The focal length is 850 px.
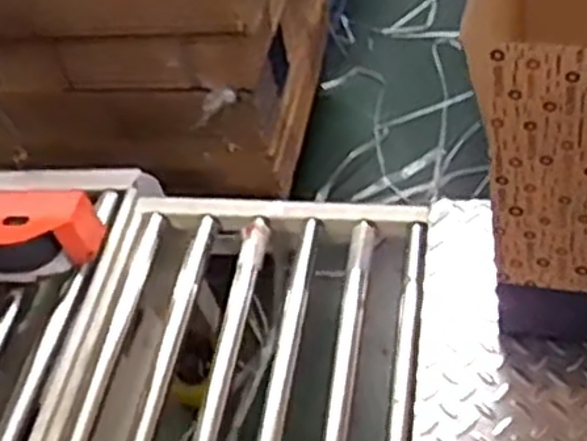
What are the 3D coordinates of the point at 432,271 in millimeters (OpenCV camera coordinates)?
(169, 61, 1018)

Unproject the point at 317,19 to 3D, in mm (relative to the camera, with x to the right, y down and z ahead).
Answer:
(46, -377, 1576)

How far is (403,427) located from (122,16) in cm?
71.1

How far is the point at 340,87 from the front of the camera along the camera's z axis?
1666 mm

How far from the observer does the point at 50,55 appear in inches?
53.20

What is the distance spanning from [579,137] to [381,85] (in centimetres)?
102.3

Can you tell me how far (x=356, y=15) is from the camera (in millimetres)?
1796

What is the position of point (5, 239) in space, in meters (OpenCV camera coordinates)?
(-0.338, 0.020, 1.086)

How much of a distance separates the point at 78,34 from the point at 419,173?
2.041 ft

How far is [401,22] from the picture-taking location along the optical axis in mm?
1730

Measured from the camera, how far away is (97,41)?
1304mm

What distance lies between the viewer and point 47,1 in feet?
4.12

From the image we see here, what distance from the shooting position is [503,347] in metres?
0.92

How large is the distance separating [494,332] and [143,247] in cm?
47.8

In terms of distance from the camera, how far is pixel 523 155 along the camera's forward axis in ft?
2.35

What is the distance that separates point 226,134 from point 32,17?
0.32 m

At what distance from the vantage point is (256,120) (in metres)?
1.35
